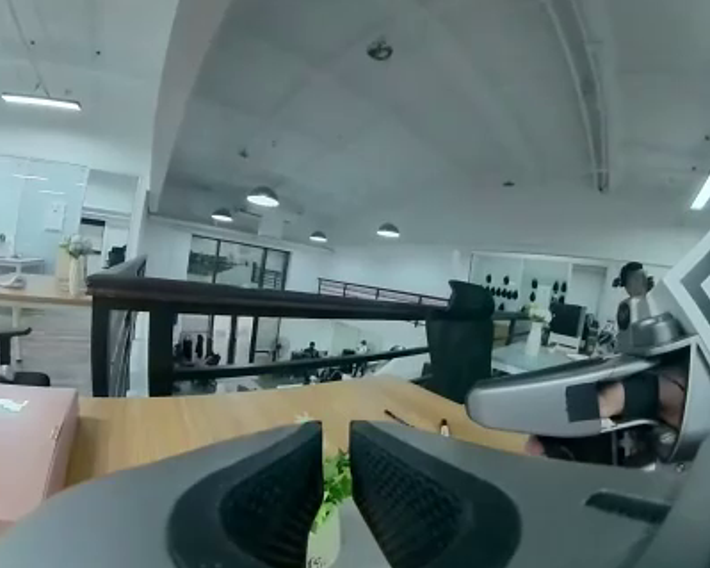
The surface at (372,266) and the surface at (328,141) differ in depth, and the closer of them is the surface at (328,141).
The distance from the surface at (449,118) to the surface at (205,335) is seven hundred eighty-one centimetres.
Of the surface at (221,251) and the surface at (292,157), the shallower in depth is the surface at (292,157).
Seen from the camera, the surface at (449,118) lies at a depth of three hundred forty-eight centimetres.
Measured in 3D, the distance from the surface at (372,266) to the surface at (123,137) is six hundred fourteen centimetres.
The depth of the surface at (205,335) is seven hundred eight centimetres.
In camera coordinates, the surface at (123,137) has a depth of three hundred twenty-five centimetres.
